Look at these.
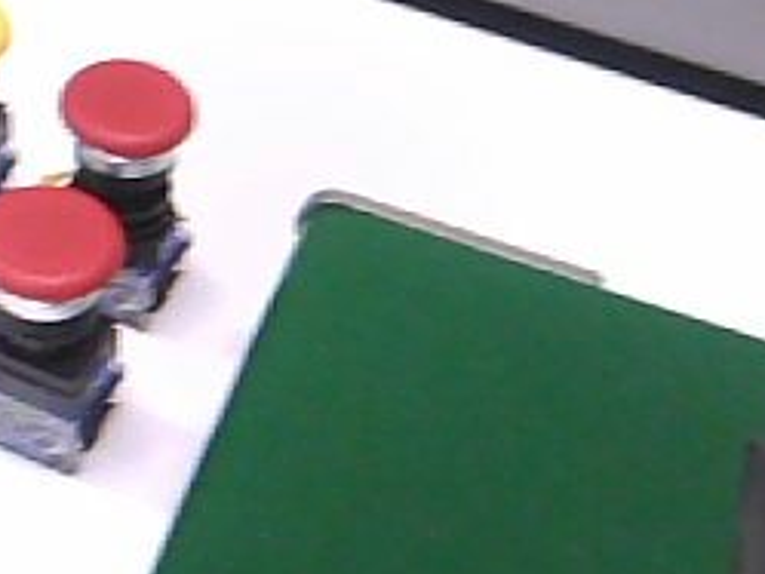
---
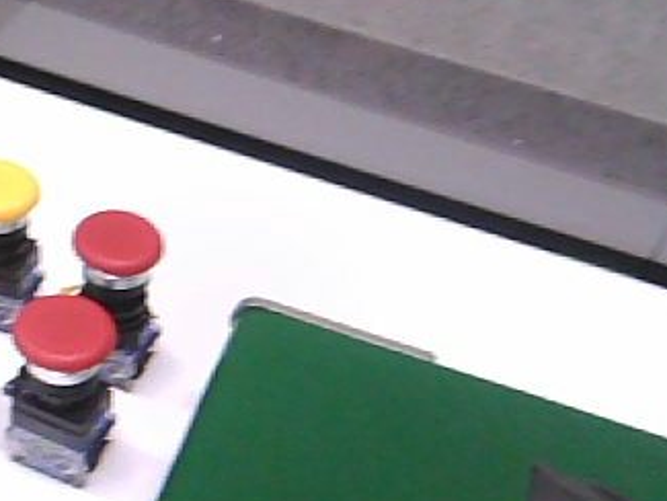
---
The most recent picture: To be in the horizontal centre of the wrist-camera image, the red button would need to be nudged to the right.
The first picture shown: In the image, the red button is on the left.
